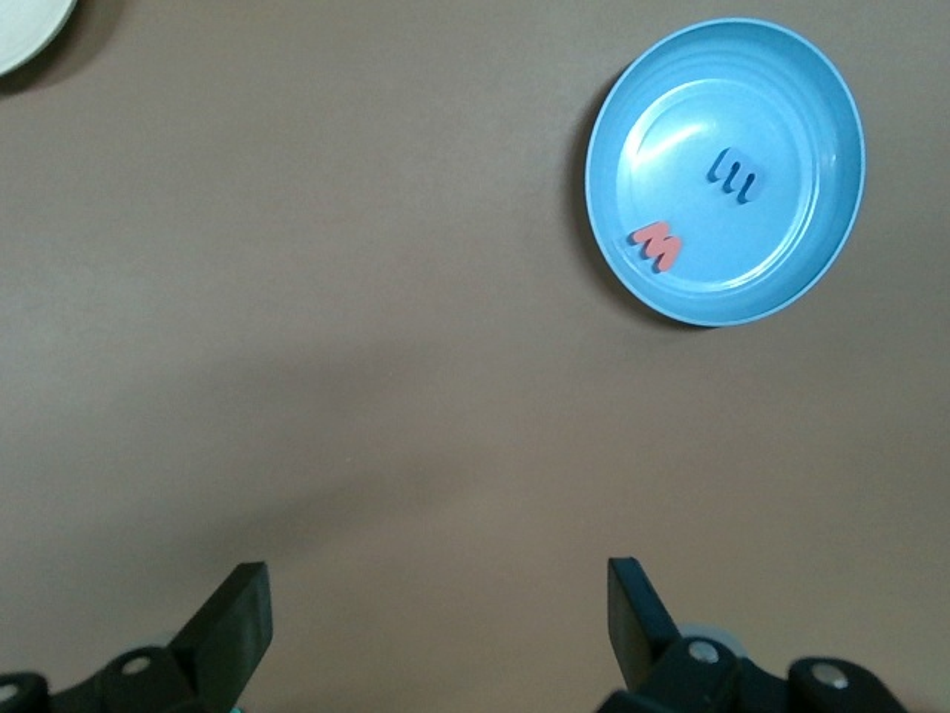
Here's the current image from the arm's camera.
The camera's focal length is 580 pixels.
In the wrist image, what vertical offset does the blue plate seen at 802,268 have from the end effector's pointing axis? Up: 9.6 centimetres
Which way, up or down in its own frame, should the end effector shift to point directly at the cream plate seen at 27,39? Up
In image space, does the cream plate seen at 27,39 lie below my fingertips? No
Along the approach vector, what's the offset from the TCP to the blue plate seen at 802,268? Around 25.3 centimetres
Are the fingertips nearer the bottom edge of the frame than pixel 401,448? Yes
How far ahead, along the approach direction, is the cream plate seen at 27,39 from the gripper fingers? Around 20.0 centimetres
